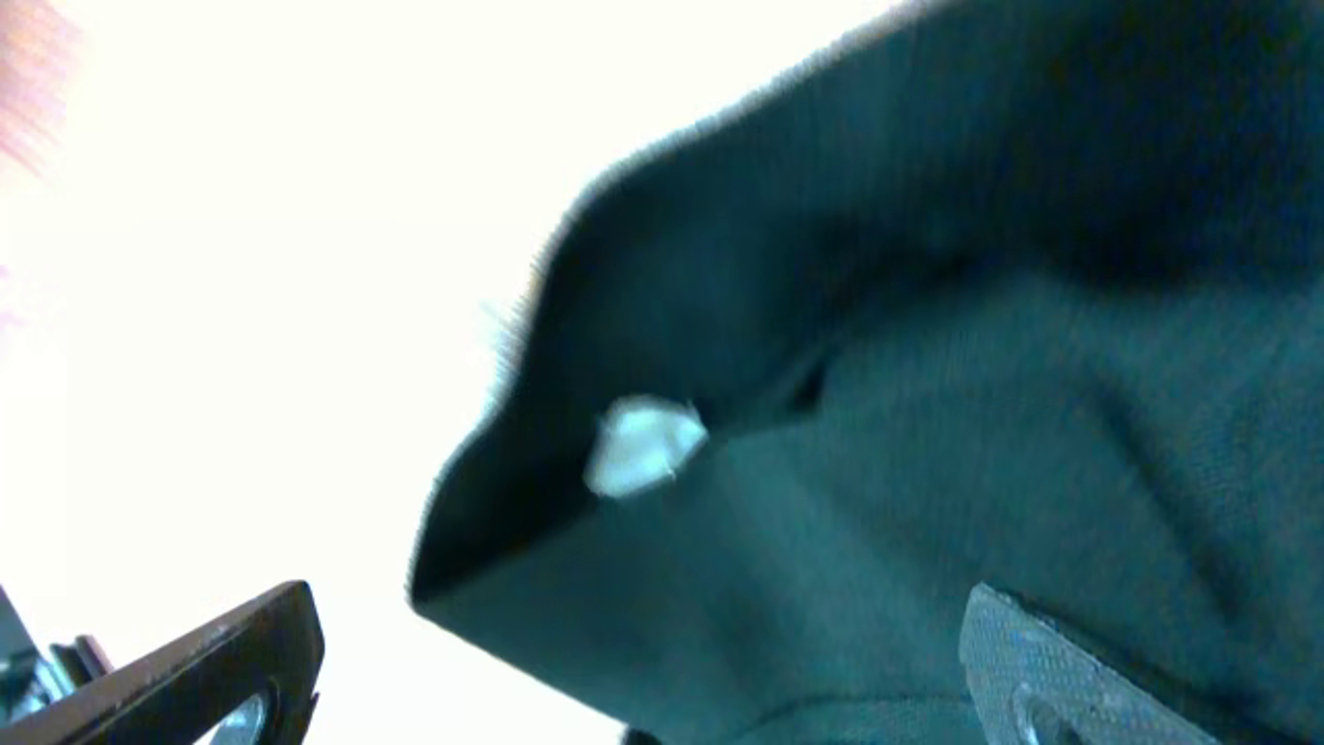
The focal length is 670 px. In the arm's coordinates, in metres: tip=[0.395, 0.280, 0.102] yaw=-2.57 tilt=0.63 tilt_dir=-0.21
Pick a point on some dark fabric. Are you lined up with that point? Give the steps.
Dark fabric: at (934, 414)
Spot straight below the gripper: (818, 504)
Offset right in the picture ≈ 0.028 m
Offset up in the picture ≈ 0.025 m
Picture right, in the arm's axes = (cos(yaw), sin(yaw)) = (cos(-2.57), sin(-2.57)) = (-0.841, -0.541)
Picture up, in the arm's axes = (-sin(yaw), cos(yaw)) = (0.541, -0.841)
Move = offset right * picture right + offset up * picture up = 0.028 * (-0.841, -0.541) + 0.025 * (0.541, -0.841) = (-0.010, -0.036) m
Target = tip + move = (0.395, 0.280) + (-0.010, -0.036) = (0.385, 0.244) m
Length of the move = sqrt((-0.010)^2 + (-0.036)^2) = 0.037 m
Lined up (within 0.02 m)? 0.037 >= 0.02, so no
